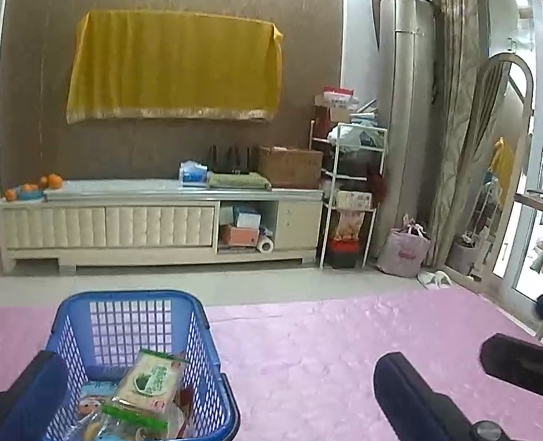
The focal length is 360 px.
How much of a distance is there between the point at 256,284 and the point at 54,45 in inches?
65.63

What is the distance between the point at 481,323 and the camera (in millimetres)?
715

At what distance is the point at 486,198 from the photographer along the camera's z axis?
254.7 centimetres

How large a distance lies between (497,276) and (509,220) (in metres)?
0.346

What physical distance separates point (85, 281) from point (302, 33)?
1836 millimetres

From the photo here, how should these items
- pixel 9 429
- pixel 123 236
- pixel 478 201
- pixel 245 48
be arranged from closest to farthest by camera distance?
1. pixel 9 429
2. pixel 123 236
3. pixel 245 48
4. pixel 478 201

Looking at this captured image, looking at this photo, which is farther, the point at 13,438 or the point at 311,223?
the point at 311,223

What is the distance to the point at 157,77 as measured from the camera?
171.9 cm

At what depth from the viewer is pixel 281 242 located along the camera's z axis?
195.0 cm

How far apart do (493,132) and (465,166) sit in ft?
1.251

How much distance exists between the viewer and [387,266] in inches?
80.31

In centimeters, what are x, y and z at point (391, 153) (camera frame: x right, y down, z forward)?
(70.2, -39.4, 201.2)

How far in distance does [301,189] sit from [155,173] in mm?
812

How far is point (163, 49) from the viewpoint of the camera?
169.1 cm

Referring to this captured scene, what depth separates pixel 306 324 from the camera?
648 millimetres

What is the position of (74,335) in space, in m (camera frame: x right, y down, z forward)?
(-0.242, 0.142, 0.385)

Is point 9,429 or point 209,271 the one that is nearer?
point 9,429

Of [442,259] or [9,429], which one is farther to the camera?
[442,259]

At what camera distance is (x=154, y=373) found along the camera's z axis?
1.190 feet

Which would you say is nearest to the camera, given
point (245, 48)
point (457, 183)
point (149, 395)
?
point (149, 395)

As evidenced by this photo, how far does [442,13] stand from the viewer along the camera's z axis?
1864mm

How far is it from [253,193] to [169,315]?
4.493ft

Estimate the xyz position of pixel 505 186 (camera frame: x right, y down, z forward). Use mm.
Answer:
(2043, -328, 2657)
